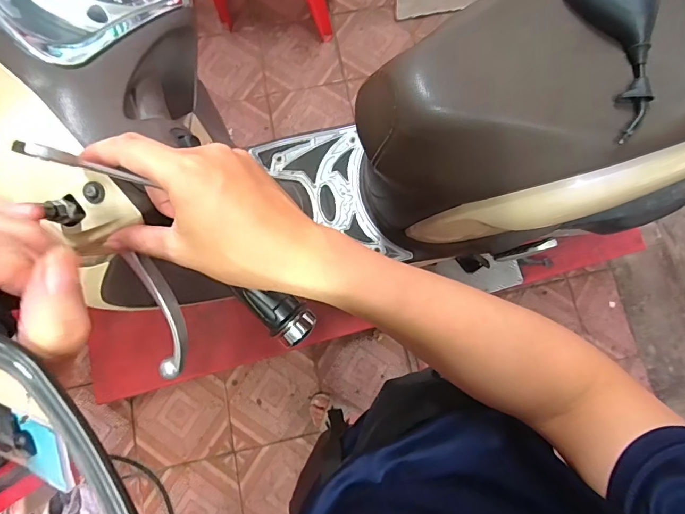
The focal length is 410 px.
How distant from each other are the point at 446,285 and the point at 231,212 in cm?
15.2

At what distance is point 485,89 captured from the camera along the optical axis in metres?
0.577

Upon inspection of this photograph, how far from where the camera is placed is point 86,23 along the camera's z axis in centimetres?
30.2

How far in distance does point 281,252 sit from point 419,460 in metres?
0.265

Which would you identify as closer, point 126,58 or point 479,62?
point 126,58

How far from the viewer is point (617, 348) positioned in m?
1.291

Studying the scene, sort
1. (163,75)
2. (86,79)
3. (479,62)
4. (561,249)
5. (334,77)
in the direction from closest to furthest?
(86,79) → (163,75) → (479,62) → (561,249) → (334,77)

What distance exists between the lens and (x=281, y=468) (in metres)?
1.352

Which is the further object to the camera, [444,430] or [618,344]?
[618,344]

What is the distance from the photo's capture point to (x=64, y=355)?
16.7cm

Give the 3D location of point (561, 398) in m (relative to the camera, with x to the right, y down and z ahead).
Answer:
(0.151, 0.097, 0.271)

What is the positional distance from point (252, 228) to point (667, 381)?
5.126ft

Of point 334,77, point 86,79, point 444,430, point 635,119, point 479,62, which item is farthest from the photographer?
point 334,77

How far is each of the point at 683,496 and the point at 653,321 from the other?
4.586ft

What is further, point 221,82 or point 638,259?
point 221,82

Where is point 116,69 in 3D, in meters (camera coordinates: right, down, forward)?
(-0.157, -0.132, 0.298)

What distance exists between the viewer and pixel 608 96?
1.682 feet

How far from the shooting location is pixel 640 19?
48.2 centimetres

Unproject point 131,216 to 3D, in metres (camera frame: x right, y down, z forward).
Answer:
(-0.134, -0.027, 0.279)

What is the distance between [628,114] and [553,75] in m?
0.114

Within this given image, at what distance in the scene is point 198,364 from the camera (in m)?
1.379

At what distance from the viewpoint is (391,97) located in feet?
1.848

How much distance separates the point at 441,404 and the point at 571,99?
0.445 m
